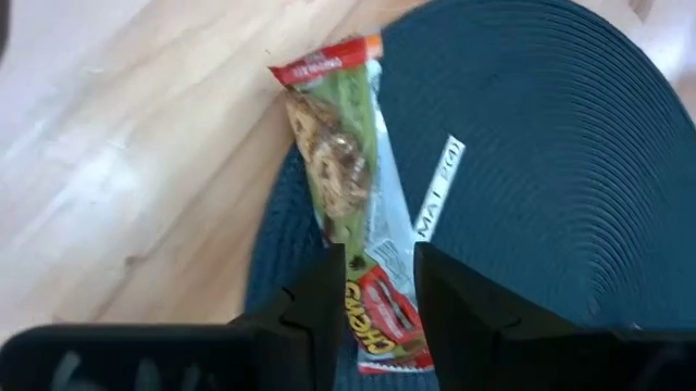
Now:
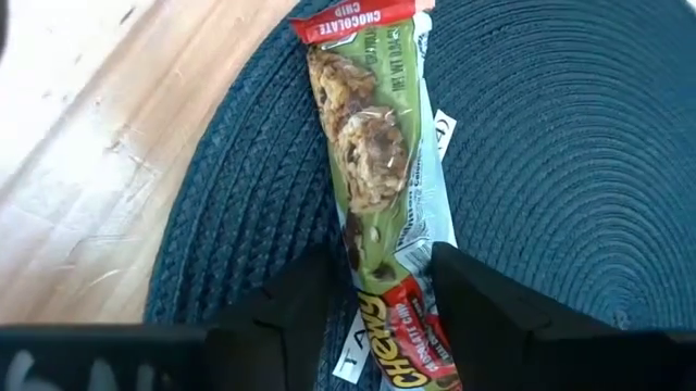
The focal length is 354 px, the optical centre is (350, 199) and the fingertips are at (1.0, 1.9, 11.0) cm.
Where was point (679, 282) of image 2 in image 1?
[638, 279]
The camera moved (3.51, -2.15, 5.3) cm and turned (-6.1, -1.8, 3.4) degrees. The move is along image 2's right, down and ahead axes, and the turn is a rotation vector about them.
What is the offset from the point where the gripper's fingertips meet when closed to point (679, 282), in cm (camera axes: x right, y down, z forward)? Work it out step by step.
In image 1: (638, 279)
Lens distortion: small
With the camera's turn undone = (638, 279) rotated by (6.1, 1.8, -3.4) degrees = (655, 224)
Parallax in y = 224 - 282 = -58 px
Pixels from centre = 224 - 199 = 25 px
Depth = (focal length · move down - pixels from centre · move ahead) / parallax = (354 · (-2.15) - 25 · 5.3) / (-58) = (-761.1 - 132.5) / (-58) = -893.6 / (-58) = 15.4 cm
Right of the camera ≈ 14.5 cm
Down from the camera ≈ 3.7 cm
Offset = (right, down, depth) - fingertips = (14.5, 3.7, 15.4) - (1.0, 1.9, 11.0) = (13.5, 1.8, 4.4) cm
Is that point where the fingertips would close? no
